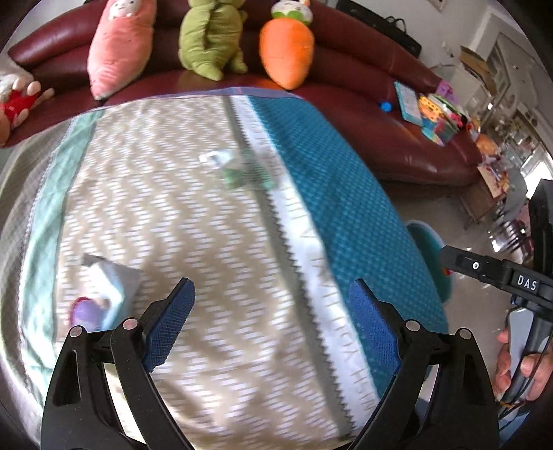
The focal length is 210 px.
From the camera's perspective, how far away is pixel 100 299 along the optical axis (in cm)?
16.0

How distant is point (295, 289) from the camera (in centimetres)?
22.5

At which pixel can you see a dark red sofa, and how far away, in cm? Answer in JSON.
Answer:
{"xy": [397, 114], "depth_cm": 102.7}

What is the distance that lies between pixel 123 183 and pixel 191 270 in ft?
0.529

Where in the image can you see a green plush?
(207,38)

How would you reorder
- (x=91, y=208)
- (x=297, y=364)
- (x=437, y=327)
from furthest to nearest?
(x=437, y=327), (x=91, y=208), (x=297, y=364)

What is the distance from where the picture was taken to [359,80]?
89.9 cm

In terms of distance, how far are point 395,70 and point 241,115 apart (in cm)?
126.3

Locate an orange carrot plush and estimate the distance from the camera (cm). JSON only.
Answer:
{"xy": [287, 52], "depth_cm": 62.1}

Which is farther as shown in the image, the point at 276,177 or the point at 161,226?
the point at 276,177

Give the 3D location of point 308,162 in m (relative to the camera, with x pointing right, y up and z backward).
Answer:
(0.065, 0.107, -0.346)

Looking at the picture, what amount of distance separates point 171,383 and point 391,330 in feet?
0.620

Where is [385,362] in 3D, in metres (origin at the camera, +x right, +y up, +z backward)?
(0.045, -0.054, -0.062)

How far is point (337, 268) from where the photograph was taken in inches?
9.95

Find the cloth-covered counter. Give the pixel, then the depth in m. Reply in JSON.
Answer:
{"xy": [194, 222], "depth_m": 0.239}

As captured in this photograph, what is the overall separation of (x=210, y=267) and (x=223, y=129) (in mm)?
252

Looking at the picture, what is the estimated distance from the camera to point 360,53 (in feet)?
2.622

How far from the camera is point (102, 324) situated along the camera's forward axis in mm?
146

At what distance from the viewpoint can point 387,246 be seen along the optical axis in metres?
0.296

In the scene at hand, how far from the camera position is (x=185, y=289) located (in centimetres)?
9.8

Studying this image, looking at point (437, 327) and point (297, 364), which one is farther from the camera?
point (437, 327)
